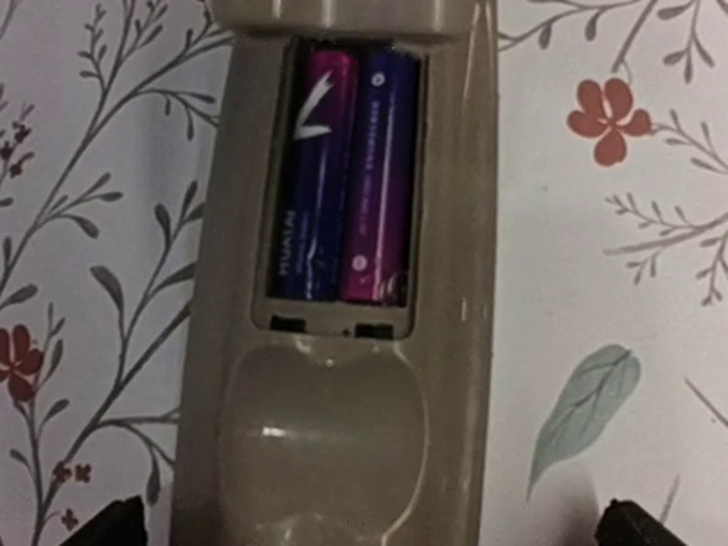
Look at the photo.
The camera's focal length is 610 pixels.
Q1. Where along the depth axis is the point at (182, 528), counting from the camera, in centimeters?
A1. The camera is 9.0 centimeters from the point at (182, 528).

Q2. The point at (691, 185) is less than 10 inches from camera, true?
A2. yes

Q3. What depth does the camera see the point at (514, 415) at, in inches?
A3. About 4.1 inches.

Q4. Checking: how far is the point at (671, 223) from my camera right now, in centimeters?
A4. The point at (671, 223) sits about 11.0 centimeters away.

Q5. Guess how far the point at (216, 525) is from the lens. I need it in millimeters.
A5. The depth is 86 millimeters.

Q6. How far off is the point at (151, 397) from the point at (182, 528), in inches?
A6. It's about 1.1 inches.

